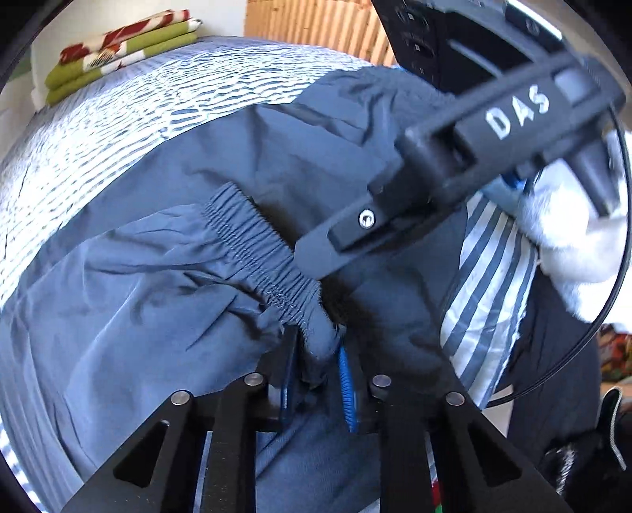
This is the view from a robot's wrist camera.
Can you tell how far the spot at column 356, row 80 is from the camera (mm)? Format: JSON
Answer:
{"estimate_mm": 293}
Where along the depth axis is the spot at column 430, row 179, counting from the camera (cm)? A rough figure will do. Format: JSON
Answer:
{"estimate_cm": 6}
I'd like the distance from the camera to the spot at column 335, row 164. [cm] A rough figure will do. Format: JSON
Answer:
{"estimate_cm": 22}
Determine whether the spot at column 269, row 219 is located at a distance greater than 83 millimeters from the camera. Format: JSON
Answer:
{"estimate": true}
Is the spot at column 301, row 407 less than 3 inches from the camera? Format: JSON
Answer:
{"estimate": false}
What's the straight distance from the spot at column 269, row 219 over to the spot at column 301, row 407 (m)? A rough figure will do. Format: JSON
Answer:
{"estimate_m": 0.12}
